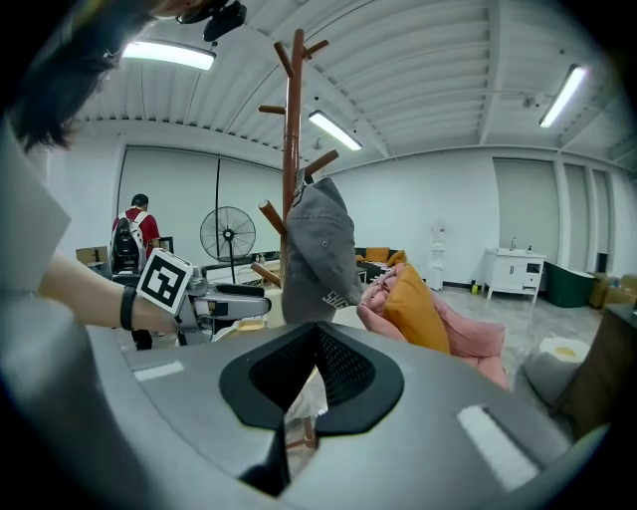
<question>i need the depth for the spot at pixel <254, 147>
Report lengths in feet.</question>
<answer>Around 8.2 feet.</answer>
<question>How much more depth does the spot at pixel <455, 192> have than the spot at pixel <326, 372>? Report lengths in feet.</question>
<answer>Around 6.5 feet.</answer>
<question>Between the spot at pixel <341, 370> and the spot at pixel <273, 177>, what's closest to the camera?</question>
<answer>The spot at pixel <341, 370>.</answer>
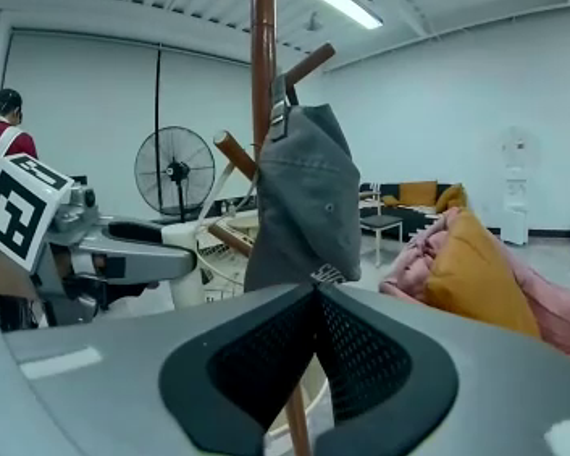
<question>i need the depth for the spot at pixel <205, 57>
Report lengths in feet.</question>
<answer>Around 8.6 feet.</answer>
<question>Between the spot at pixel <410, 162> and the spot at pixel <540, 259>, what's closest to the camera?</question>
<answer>The spot at pixel <540, 259>.</answer>
